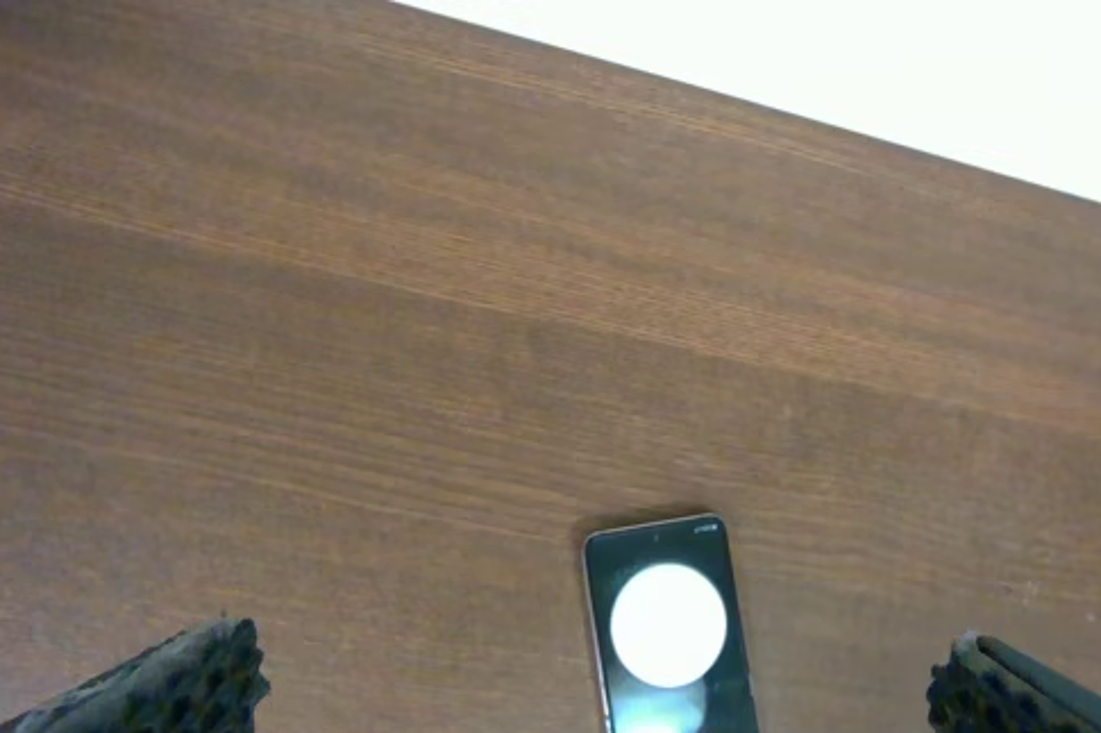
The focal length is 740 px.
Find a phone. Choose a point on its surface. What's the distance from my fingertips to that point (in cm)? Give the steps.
Where the fingertips would meet: pixel (607, 670), depth ≈ 9.5 cm
Phone: pixel (682, 725), depth ≈ 34.3 cm
Forward = object depth - fingertip depth = 34.3 - 9.5 = 24.8 cm
Right of the fingertips ≈ 3.2 cm
Down from the fingertips ≈ 11.4 cm
Distance = sqrt(forward^2 + right^2 + down^2) = sqrt(24.8^2 + 3.2^2 + 11.4^2) = 27.5 cm
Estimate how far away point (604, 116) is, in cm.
39.0
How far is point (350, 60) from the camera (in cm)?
36.5
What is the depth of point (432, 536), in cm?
33.9
